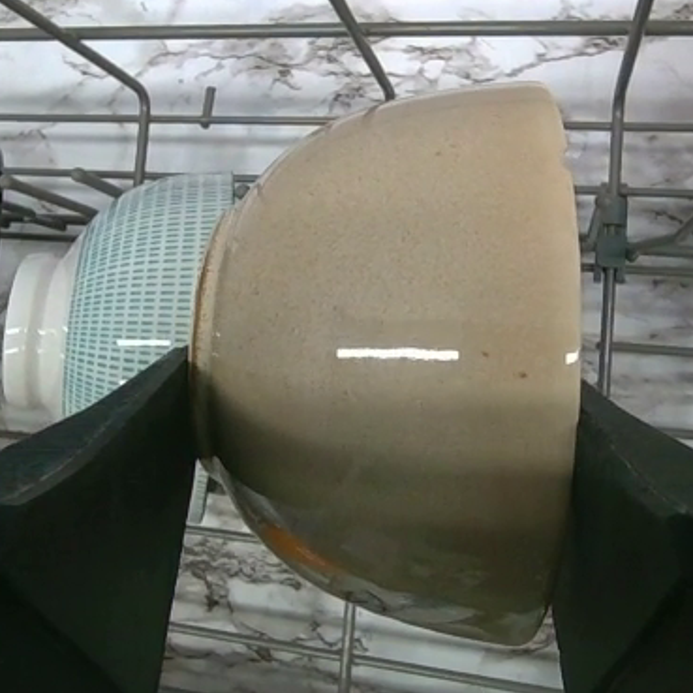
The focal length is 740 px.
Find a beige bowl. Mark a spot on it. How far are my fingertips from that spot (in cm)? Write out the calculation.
Where the fingertips would meet: pixel (365, 367), depth ≈ 14.9 cm
Beige bowl: pixel (393, 303), depth ≈ 10.0 cm
Ahead = object depth − fingertip depth = 10.0 − 14.9 = -4.9 cm
Right of the fingertips ≈ 0.6 cm
Down from the fingertips ≈ -1.5 cm
Total distance = √(ahead² + right² + down²) = √((-4.9)² + 0.6² + (-1.5)²) = 5.2 cm
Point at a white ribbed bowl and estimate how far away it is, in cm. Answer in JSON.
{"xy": [121, 322], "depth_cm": 18.9}
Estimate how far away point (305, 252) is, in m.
0.11
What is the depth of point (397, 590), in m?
0.11
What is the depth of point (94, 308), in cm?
19.2
